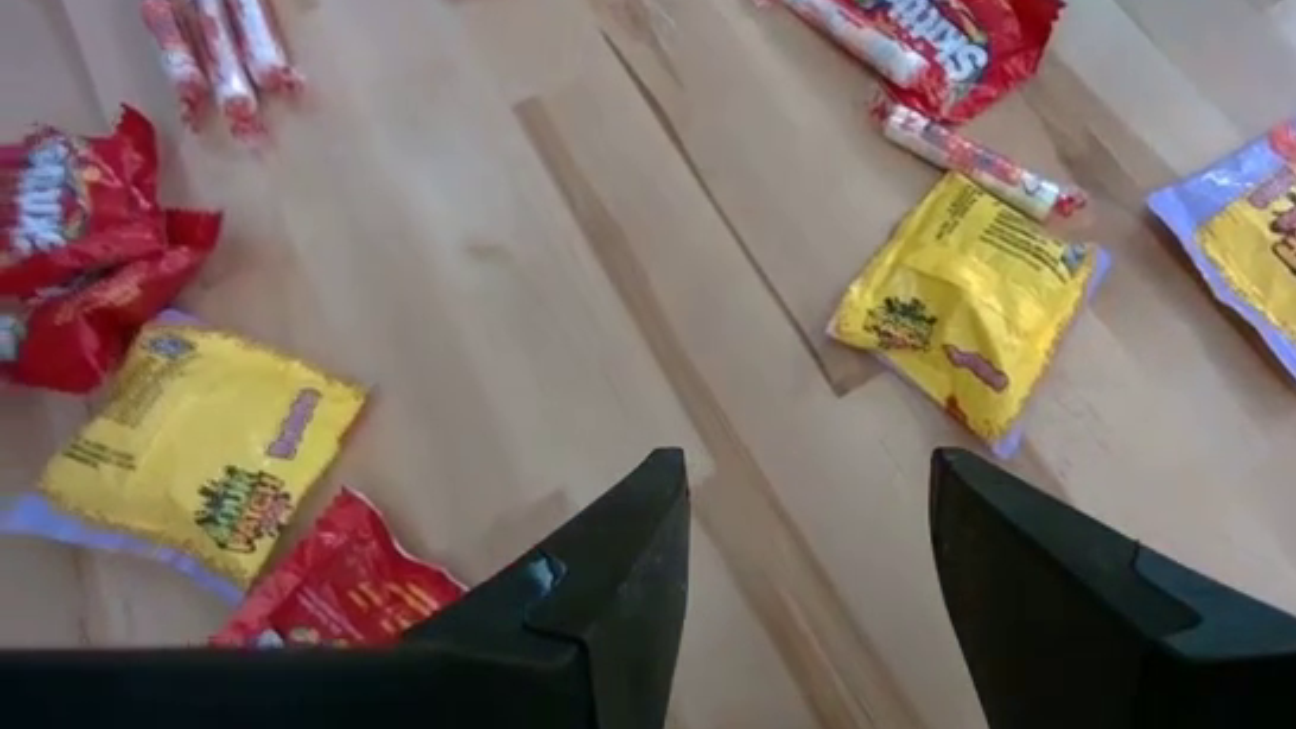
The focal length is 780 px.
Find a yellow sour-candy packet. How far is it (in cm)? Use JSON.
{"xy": [967, 295], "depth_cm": 23.3}
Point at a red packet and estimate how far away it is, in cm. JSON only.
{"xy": [350, 590], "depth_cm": 22.0}
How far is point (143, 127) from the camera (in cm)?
27.1
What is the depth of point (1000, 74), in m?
0.275
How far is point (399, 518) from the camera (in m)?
0.234
